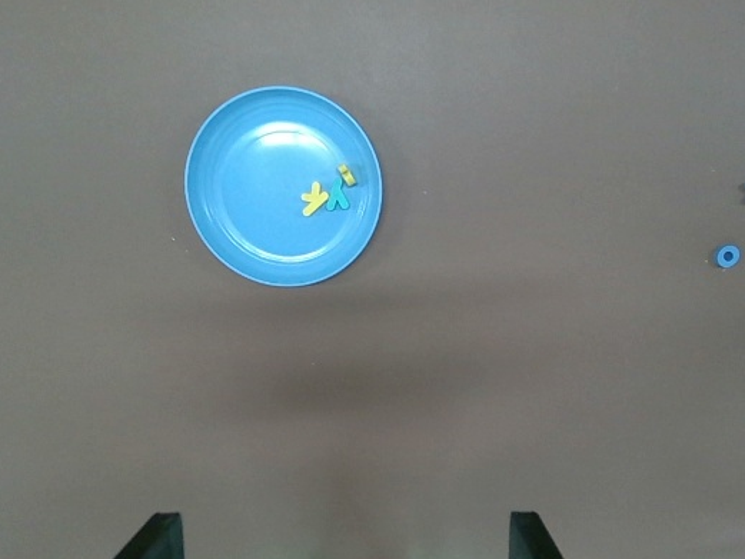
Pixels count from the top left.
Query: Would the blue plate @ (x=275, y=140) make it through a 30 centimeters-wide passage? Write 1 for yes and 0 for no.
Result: 1
